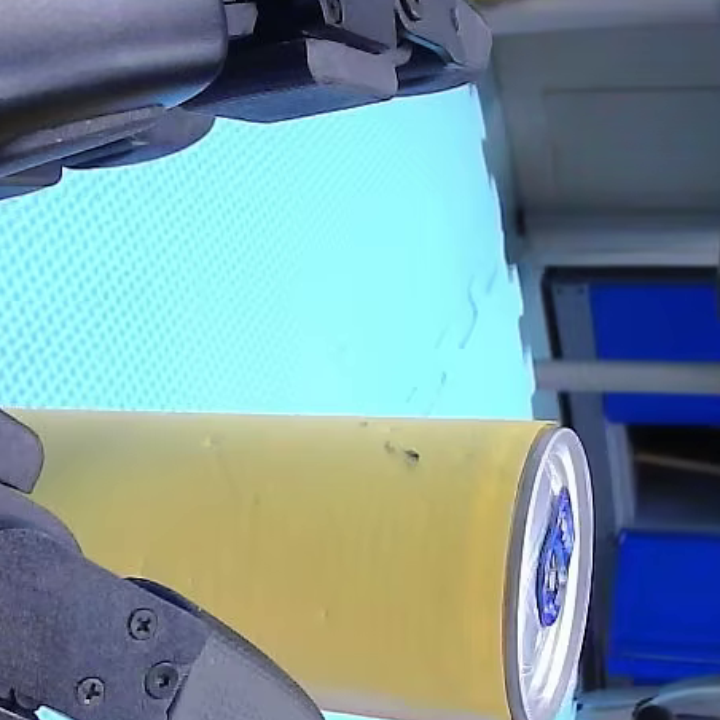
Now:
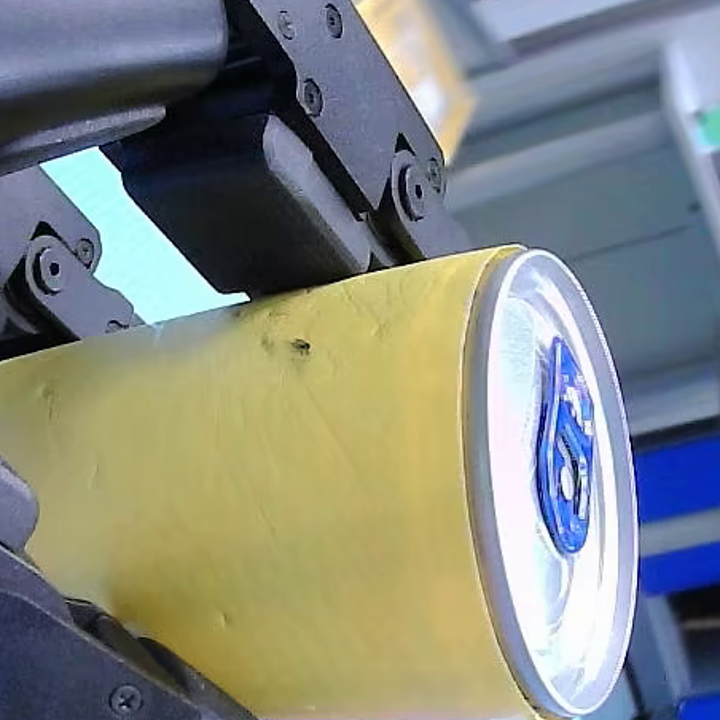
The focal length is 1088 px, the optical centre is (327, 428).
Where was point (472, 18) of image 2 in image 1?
out of view
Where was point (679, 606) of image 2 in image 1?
[635, 436]
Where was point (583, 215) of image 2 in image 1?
[623, 53]
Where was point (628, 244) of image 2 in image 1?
[660, 90]
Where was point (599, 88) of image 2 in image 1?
out of view
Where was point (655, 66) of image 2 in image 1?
out of view
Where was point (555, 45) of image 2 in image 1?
out of view
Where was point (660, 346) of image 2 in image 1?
[671, 189]
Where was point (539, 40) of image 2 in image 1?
out of view
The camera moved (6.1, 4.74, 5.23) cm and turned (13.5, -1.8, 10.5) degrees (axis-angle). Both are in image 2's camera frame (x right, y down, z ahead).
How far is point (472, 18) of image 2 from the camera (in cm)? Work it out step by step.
Match in image 1: out of view, so can't triangulate
Estimated depth ≈ 222.4 cm
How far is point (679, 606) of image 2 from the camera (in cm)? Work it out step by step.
Match in image 1: (635, 436)
Lens distortion: too large to triangulate
Estimated depth ≈ 341.3 cm
